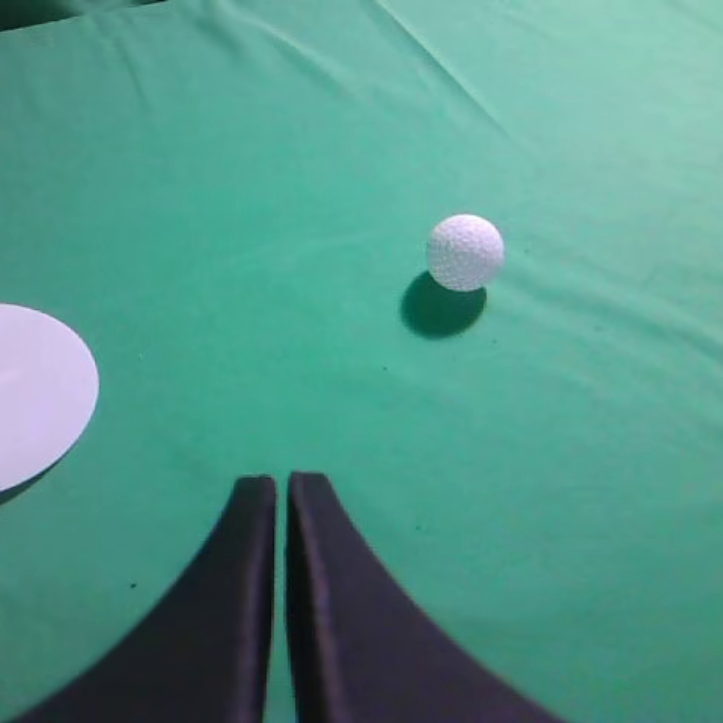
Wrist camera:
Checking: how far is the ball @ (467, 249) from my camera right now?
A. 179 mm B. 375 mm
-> B. 375 mm
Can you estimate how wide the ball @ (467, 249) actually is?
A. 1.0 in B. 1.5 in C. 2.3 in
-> B. 1.5 in
